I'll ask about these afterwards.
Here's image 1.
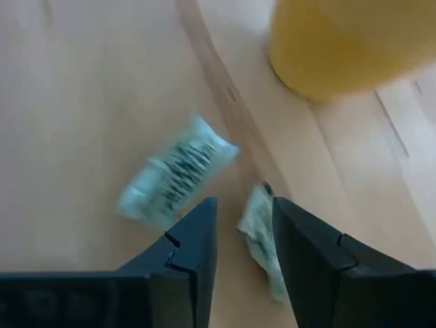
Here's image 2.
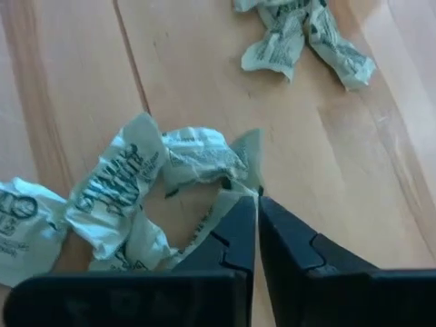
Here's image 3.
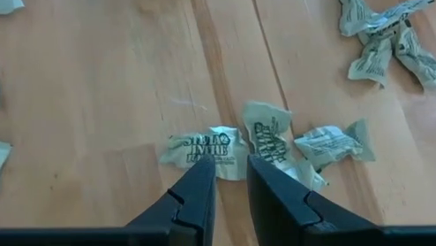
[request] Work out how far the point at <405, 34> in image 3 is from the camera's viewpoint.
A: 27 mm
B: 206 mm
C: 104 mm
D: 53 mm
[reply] B
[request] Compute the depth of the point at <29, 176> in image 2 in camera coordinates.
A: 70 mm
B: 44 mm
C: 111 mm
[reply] C
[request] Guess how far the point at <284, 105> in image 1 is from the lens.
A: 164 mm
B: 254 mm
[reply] A
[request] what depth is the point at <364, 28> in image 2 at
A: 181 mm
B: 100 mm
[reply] A
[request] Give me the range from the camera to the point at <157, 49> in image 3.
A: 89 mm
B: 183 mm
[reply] B
